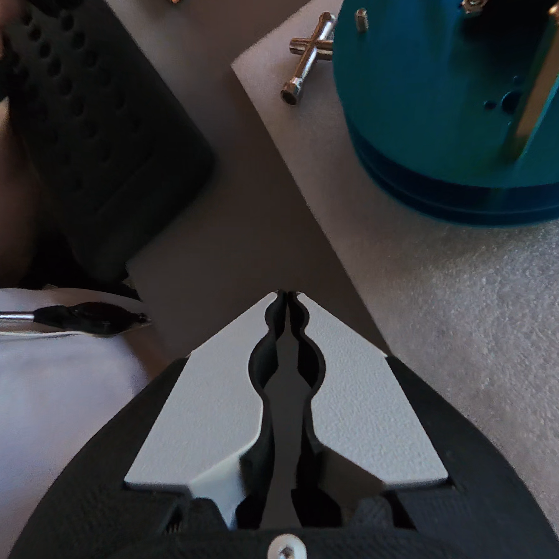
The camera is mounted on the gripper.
Is the grey foam mat @ [521, 333] more distant from the camera than 8 centimeters?
Yes
Is the black lanyard clip @ [87, 318] more distant from the camera than 9 centimeters?
Yes
Is the brown table @ [239, 190] more distant from the camera than 10 centimeters?
Yes
Is the surface at [84, 128] more distant from the camera than 10 centimeters?
Yes
